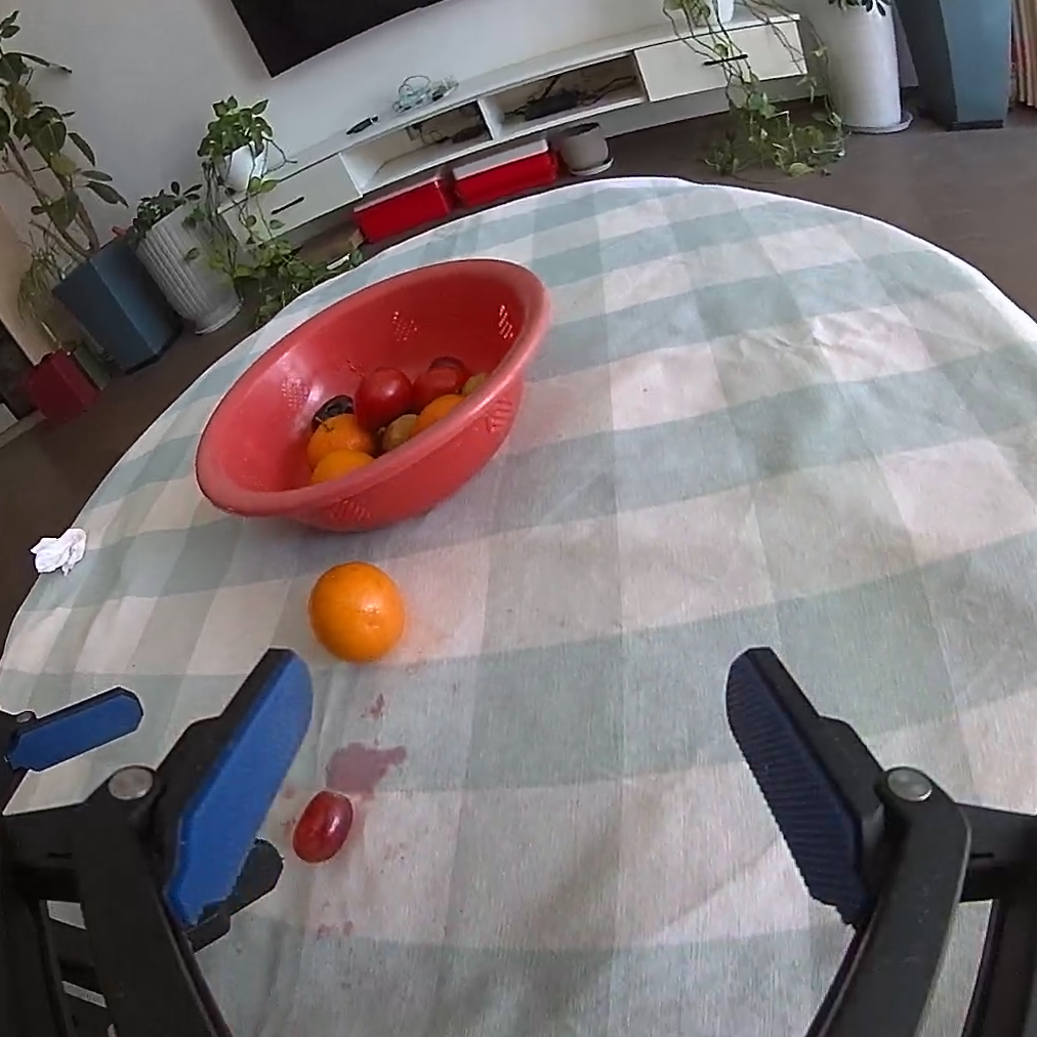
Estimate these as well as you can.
In the real world, how wide is the loose orange?
Answer: 3.9cm
Measure how far the loose orange at [357, 611] and the red perforated bowl at [351, 496] are from each other.
Answer: 4.9cm
Estimate the distance between the camera and the loose orange.
Answer: 22.5cm
Which object lies further away from the lens, the small red cherry tomato or the crumpled white tissue?
Answer: the crumpled white tissue
